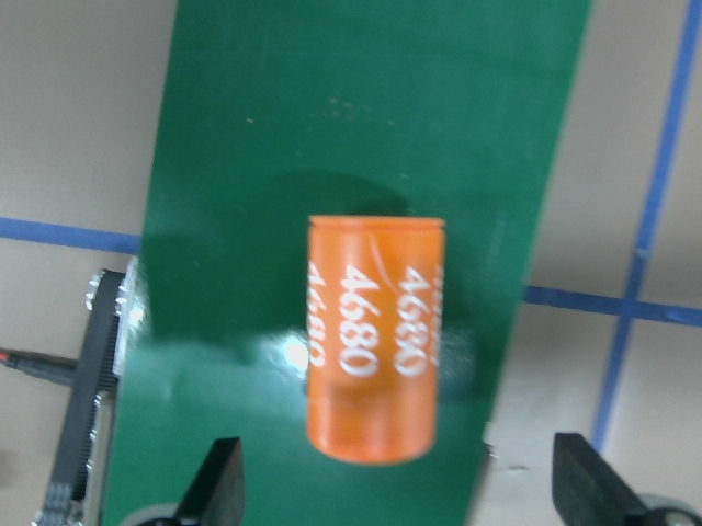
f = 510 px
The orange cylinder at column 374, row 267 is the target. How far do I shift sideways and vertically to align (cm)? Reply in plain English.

0.6 cm to the left and 5.7 cm up to line up with the orange cylinder.

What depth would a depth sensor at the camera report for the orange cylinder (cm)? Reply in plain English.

About 15.7 cm from the camera.

